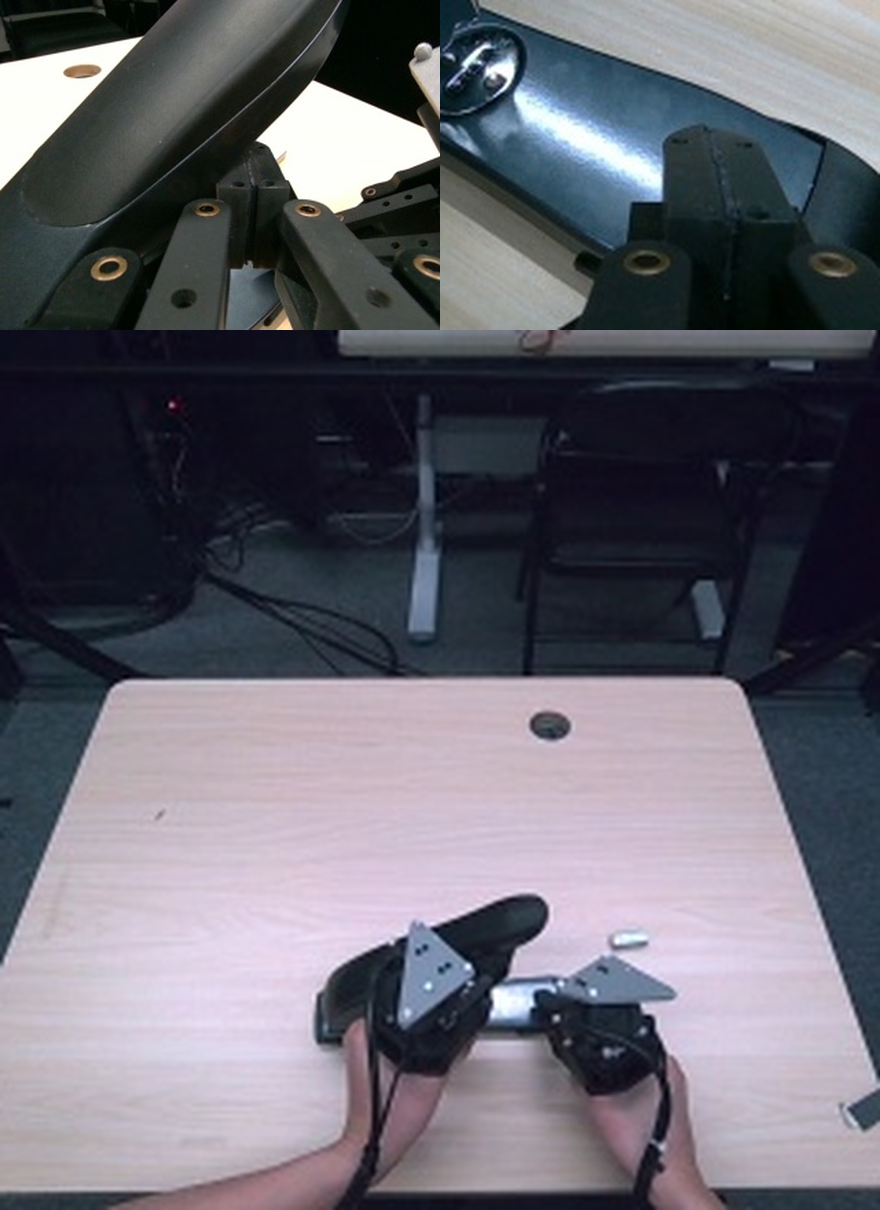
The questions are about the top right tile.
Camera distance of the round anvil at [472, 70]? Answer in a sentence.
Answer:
From the lens, the round anvil at [472, 70] is about 13.0cm away.
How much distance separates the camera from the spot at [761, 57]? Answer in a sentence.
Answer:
Seen from the camera, the spot at [761, 57] lies at a depth of 15.5cm.
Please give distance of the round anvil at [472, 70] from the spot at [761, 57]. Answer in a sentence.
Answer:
The vector from the round anvil at [472, 70] to the spot at [761, 57] has a length of 7.7cm.
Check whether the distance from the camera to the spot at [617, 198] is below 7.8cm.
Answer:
No.
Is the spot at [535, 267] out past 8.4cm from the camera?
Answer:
Yes.
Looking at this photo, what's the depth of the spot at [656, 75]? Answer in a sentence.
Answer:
The estimated depth of the spot at [656, 75] from the camera is 13.2cm.
